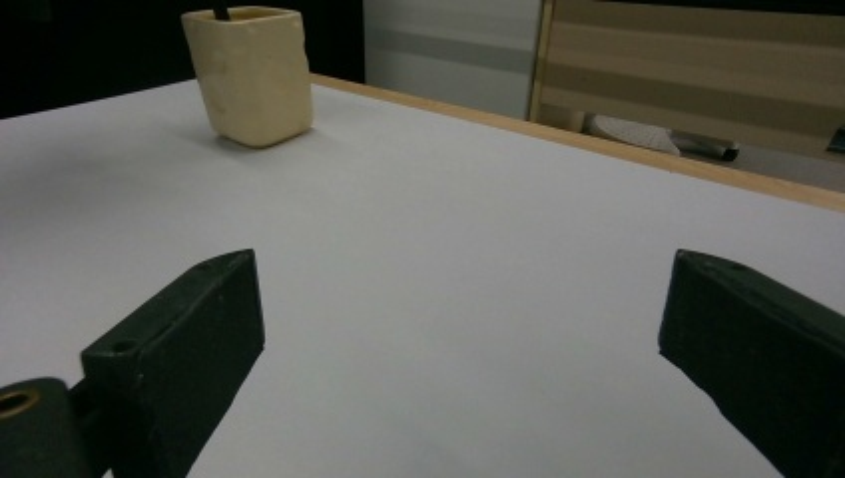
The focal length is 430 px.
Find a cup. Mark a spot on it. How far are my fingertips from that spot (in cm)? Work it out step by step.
Where the fingertips would meet: pixel (455, 263), depth ≈ 11.2 cm
Cup: pixel (256, 74), depth ≈ 36.6 cm
Ahead = object depth - fingertip depth = 36.6 - 11.2 = 25.4 cm
Right of the fingertips ≈ -14.9 cm
Down from the fingertips ≈ -14.6 cm
Straight-line distance = √(ahead² + right² + down²) = √(25.4² + (-14.9)² + (-14.6)²) = 32.9 cm
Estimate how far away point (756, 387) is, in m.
0.072
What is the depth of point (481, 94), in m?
1.624
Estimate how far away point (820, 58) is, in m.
1.046
